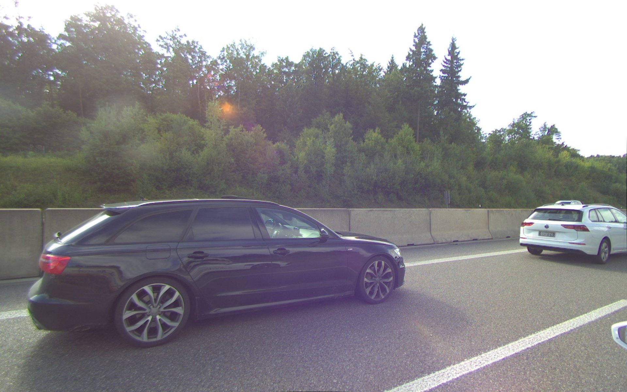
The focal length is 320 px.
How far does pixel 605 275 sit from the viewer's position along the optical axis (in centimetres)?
647

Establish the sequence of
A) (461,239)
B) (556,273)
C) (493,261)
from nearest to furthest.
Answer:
(556,273) → (493,261) → (461,239)

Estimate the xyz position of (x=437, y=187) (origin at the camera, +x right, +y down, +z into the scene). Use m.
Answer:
(17.13, -1.42, 45.51)

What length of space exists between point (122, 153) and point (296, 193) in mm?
15778

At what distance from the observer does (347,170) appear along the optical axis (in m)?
38.6

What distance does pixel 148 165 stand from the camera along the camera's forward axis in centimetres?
2682

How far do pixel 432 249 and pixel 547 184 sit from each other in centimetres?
7405

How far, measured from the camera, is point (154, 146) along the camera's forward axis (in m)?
27.1

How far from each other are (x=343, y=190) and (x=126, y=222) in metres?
32.4

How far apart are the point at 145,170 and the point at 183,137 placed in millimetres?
5439

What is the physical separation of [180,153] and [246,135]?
6.80m

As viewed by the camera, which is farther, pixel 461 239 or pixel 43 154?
pixel 43 154

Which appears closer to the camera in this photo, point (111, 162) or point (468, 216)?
point (468, 216)

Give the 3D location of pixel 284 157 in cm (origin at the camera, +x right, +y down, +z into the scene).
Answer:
(-326, -408, 3361)

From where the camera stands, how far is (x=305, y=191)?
1342 inches

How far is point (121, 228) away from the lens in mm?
3293

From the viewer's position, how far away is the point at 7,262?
5.58 m

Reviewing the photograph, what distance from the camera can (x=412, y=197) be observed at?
41.8m

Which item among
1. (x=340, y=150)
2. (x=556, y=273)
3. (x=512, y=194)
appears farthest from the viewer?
(x=512, y=194)

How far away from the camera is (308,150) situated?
115 ft

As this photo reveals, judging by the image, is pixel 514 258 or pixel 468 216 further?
pixel 468 216

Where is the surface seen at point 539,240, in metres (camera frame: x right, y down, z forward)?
(5.78, 1.05, 8.32)

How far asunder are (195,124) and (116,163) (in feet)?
38.0
